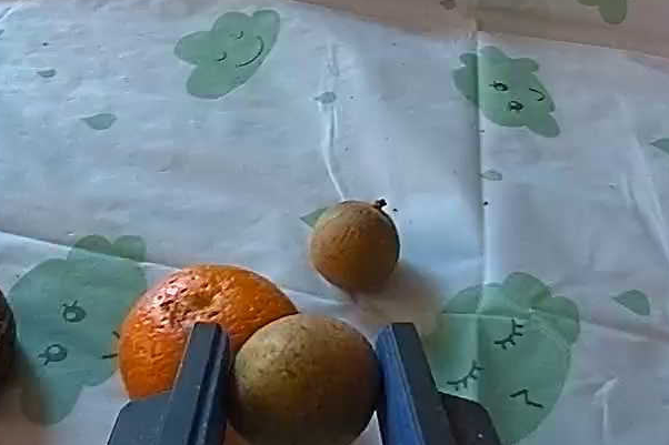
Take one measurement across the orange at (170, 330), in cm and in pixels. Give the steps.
Physical size ~ 4.0 cm
Endpoints: (116, 360), (265, 278)
Apparent size = sqrt((265 - 116)**2 + (360 - 278)**2) = 170 px
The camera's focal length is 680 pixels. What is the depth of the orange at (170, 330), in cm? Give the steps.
Distance from the camera = focal length * physical size / apparent size = 680 * 4.0 / 170 = 16.0 cm
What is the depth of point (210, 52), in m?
0.302
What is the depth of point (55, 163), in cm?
23.9
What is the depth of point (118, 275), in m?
0.200
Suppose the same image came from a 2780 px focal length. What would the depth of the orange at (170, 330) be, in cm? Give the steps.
Distance from the camera = focal length * physical size / apparent size = 2780 * 4.0 / 170 = 65.4 cm
